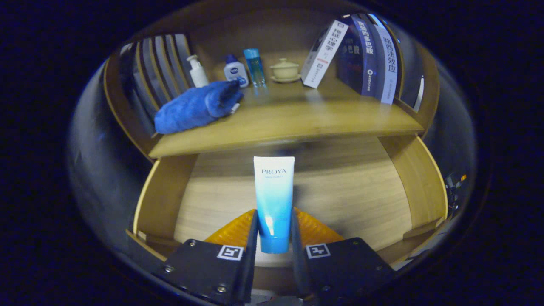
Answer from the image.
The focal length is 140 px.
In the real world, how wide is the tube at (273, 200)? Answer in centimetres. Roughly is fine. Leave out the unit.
3
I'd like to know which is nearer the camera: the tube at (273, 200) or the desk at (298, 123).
tube
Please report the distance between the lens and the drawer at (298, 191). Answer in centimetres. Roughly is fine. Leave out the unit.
24
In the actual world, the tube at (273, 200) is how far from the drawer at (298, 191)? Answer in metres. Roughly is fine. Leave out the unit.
0.13
